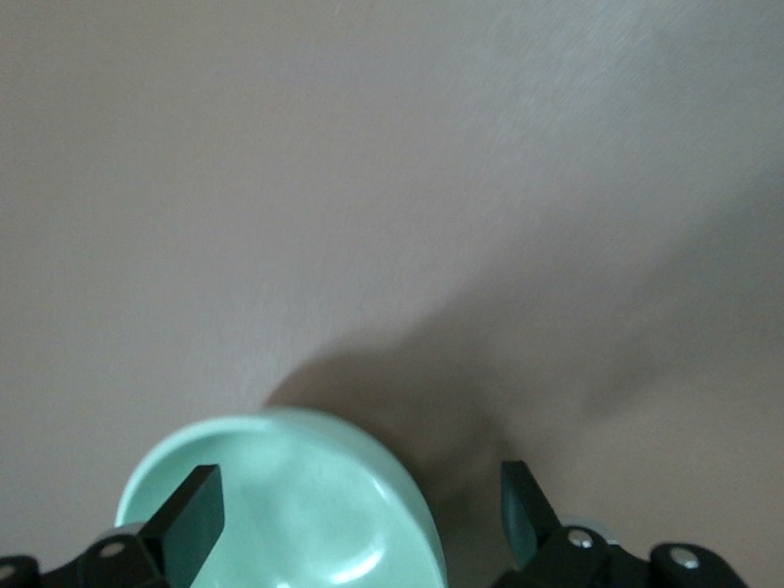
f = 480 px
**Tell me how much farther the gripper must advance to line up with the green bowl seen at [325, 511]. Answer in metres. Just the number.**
0.047

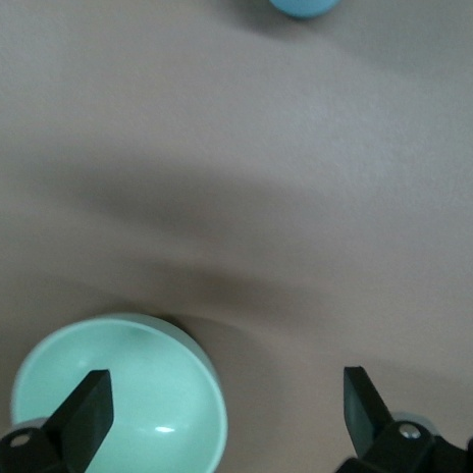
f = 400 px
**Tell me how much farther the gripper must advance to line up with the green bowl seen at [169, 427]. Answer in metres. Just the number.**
0.116

